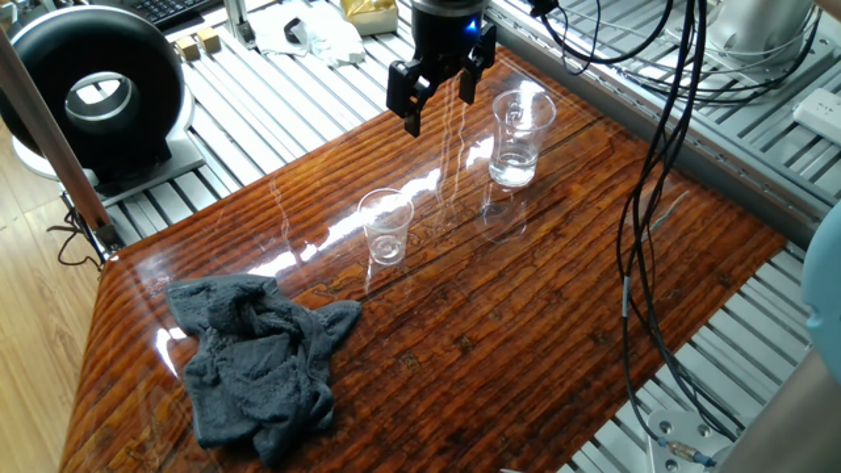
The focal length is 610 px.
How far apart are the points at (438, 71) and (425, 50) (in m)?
0.031
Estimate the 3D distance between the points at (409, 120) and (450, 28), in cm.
12.3
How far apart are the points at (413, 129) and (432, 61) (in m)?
0.090
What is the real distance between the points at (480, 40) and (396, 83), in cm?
12.1
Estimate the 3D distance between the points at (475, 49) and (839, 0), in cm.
42.4
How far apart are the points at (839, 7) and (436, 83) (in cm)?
39.1
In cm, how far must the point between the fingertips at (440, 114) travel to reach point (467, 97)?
4.3
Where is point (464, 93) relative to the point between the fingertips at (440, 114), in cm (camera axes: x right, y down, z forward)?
3.0, -2.9, 1.3
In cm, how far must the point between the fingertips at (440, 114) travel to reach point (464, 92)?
4.4
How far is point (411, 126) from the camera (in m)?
0.707
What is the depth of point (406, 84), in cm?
64.3
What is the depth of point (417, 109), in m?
0.683
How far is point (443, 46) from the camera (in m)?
0.624
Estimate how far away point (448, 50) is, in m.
0.628
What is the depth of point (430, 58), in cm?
64.5
